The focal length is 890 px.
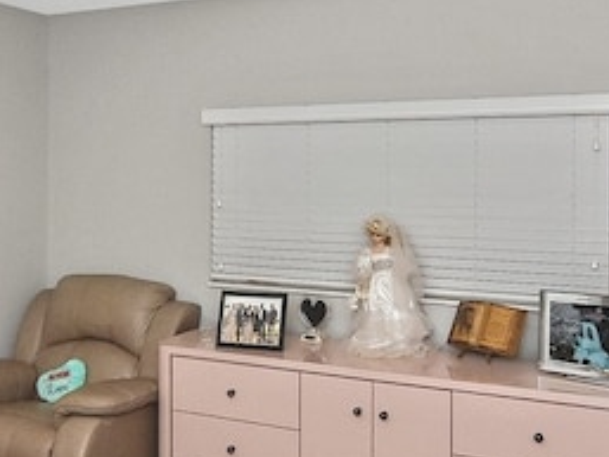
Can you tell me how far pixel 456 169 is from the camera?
3915 mm

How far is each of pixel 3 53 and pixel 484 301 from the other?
2.67 m

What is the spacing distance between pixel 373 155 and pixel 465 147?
41 centimetres

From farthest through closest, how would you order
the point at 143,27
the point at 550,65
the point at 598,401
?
the point at 143,27
the point at 550,65
the point at 598,401

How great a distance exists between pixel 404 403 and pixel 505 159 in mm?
1132

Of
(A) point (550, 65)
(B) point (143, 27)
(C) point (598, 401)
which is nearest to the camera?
(C) point (598, 401)

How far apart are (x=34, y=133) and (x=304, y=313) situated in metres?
1.82

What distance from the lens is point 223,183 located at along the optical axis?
4.36 m

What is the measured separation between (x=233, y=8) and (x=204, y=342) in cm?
163

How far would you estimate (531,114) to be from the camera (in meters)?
3.75

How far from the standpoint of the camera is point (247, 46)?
4306 millimetres

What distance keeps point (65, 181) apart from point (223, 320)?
1430 mm

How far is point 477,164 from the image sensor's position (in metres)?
3.88

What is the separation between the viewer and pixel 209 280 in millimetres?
4403

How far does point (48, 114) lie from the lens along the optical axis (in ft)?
15.7

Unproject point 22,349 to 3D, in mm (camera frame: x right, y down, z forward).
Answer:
(-1453, 623, 4418)

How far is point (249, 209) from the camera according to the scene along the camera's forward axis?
431cm

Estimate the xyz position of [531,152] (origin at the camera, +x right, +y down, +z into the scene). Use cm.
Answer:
(91, -31, 379)

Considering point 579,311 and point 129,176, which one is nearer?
point 579,311

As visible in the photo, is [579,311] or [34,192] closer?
[579,311]

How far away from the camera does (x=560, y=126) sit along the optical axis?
3.74 metres

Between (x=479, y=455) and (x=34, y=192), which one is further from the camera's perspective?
(x=34, y=192)

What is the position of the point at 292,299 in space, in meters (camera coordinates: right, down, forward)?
(-0.07, 0.34, 4.27)
